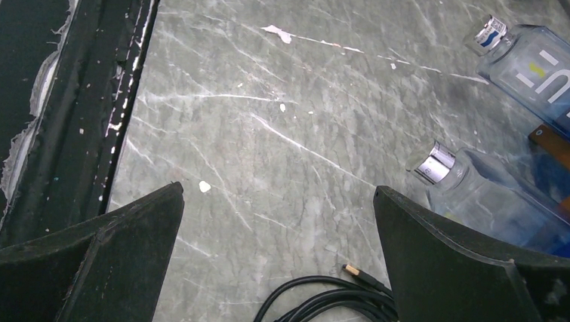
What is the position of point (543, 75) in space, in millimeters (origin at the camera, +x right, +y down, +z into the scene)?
(235, -78, 290)

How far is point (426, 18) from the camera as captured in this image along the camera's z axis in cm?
39.4

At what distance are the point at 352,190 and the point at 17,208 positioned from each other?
27.6 cm

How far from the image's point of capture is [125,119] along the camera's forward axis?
0.284 metres

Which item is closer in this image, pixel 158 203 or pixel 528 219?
pixel 158 203

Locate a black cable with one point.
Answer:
(333, 305)

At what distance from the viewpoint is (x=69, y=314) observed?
7.7 centimetres

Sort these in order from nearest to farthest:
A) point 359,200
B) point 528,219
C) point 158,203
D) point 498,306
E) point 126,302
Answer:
point 498,306 < point 126,302 < point 158,203 < point 528,219 < point 359,200

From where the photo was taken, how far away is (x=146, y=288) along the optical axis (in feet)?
0.377

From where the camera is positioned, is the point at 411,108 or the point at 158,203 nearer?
the point at 158,203

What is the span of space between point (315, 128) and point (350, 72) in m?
0.079

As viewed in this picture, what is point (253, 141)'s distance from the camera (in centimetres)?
30.6

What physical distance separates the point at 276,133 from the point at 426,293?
0.235 metres

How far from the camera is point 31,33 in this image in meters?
0.277

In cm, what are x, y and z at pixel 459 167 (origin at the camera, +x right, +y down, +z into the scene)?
(13.5, 0.5, 25.0)

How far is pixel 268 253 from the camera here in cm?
28.6

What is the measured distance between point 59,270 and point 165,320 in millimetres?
213

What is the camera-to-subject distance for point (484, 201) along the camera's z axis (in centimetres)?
24.2
